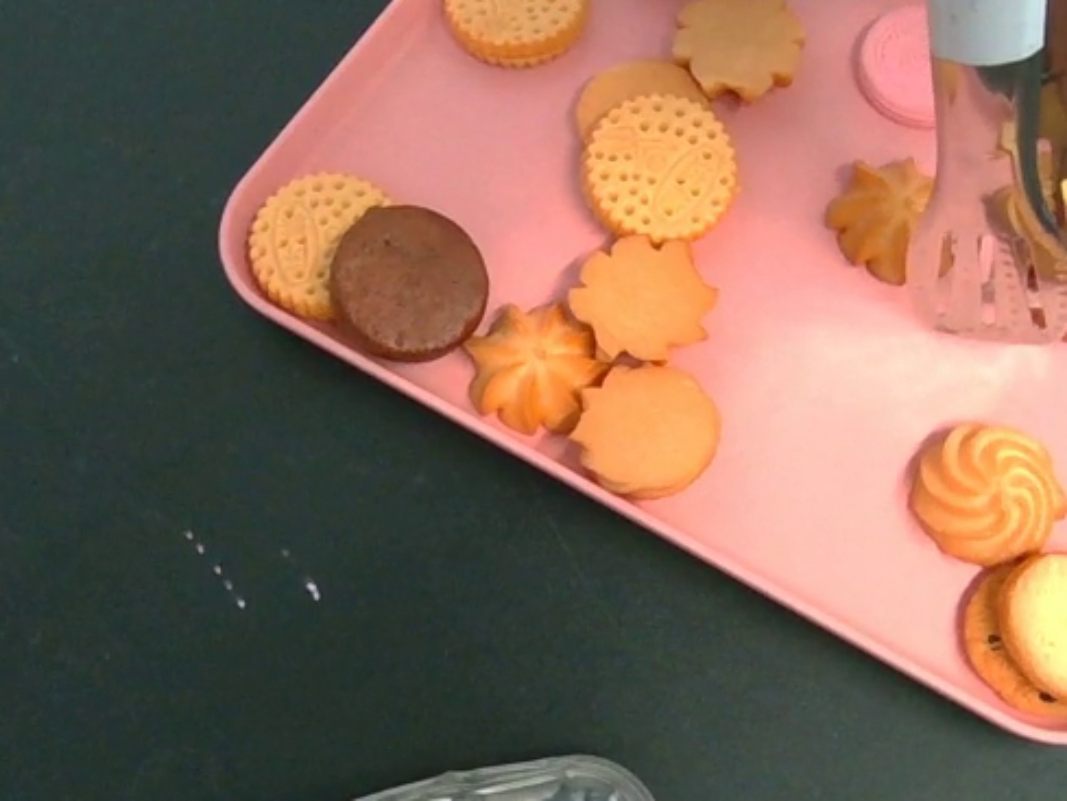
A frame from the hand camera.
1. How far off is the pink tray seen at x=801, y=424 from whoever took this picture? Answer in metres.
around 0.279 m
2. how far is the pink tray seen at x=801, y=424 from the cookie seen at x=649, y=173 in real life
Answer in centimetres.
around 9.0 cm
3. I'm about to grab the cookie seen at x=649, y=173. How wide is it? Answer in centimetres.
around 4.7 cm
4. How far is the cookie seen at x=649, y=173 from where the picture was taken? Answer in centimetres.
around 28.8 cm
